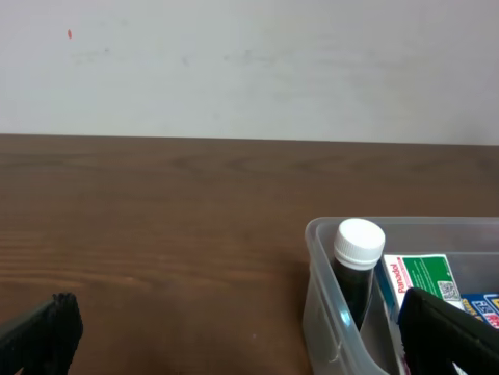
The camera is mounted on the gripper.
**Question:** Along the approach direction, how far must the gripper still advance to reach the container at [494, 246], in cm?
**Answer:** Approx. 15.5 cm.

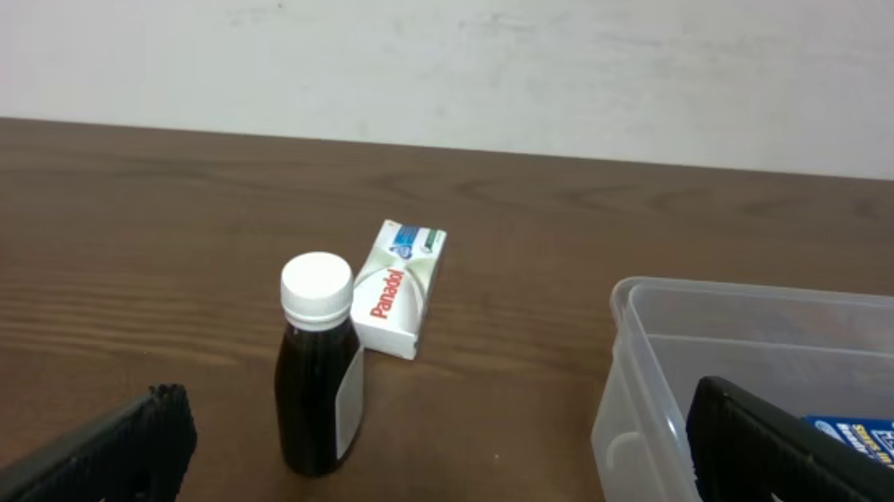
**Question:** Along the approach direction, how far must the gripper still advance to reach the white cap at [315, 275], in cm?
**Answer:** Approx. 11.5 cm.

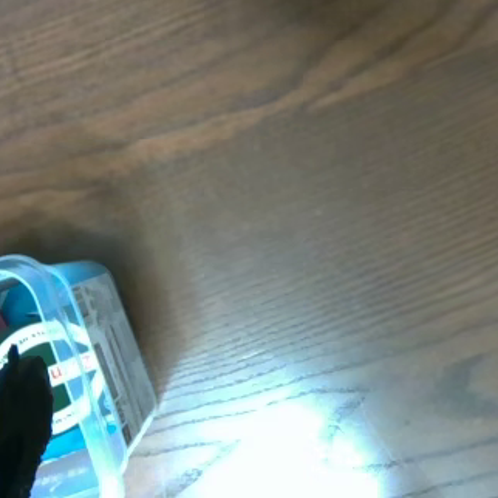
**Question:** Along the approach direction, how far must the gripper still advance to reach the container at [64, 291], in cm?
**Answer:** Approx. 13.9 cm.

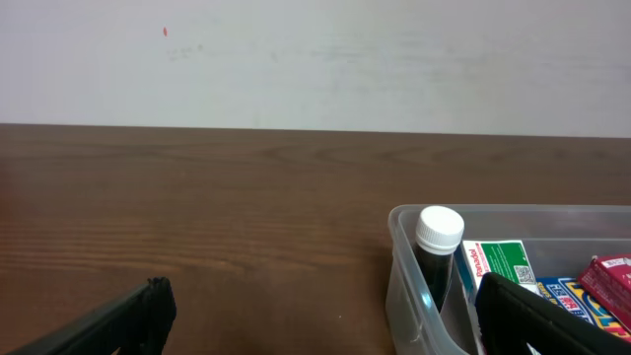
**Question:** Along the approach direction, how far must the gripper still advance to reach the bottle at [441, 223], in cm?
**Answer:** Approx. 10.6 cm.

